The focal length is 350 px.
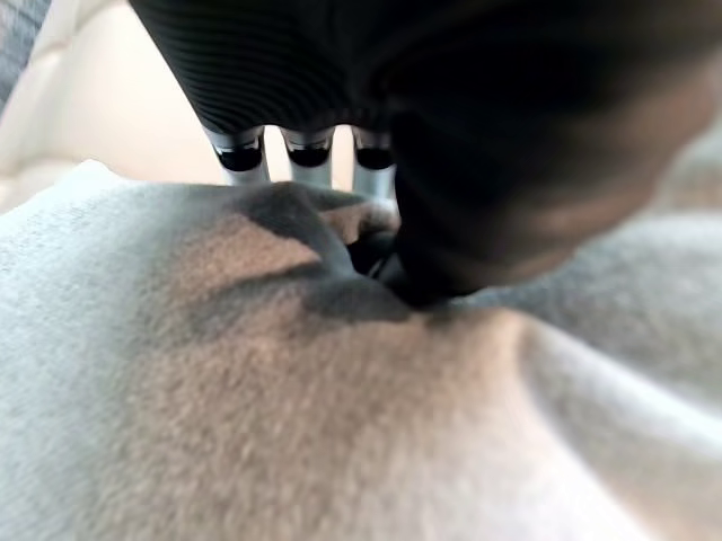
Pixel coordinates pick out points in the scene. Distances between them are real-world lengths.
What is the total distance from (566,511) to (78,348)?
9.5 cm

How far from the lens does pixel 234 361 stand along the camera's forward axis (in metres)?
0.064

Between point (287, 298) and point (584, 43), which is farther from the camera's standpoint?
point (287, 298)

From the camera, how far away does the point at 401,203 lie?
0.073 metres

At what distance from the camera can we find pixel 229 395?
0.062 meters

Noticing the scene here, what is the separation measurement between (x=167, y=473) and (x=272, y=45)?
0.074m

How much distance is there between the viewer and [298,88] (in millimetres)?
73

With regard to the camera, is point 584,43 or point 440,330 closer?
point 584,43

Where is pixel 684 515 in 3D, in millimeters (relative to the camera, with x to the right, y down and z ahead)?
(62, 44, 67)

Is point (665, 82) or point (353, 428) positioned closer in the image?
point (665, 82)

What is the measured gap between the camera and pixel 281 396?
0.066 metres

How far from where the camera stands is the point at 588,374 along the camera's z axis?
81 millimetres

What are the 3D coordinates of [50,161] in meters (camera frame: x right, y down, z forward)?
(-0.314, -0.129, 0.345)

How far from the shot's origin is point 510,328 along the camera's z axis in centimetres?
8.8

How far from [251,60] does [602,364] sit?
100mm

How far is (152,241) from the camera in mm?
80
